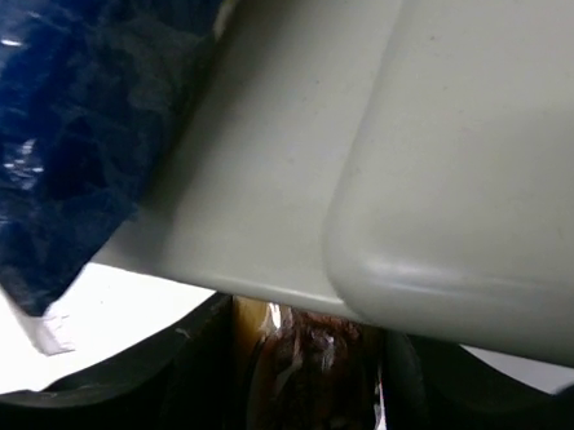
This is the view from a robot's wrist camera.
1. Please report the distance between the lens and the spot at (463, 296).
Around 7.9 cm.
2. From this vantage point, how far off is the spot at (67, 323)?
Around 36.6 cm.
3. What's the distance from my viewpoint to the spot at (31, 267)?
Around 8.7 cm.
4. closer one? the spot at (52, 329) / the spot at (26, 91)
The spot at (26, 91).
